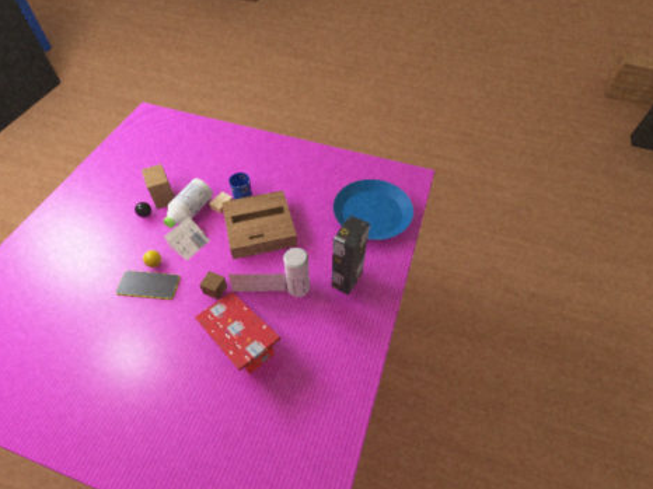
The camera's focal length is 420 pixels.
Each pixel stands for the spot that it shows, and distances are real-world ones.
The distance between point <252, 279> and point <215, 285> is 89mm.
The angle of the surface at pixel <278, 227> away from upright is 90 degrees.
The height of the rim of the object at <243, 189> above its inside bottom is 60mm.
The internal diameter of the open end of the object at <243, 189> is 55mm.
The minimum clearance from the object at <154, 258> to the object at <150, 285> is 11mm.
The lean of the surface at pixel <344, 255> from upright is 0 degrees.
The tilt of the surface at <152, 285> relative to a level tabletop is 0 degrees.
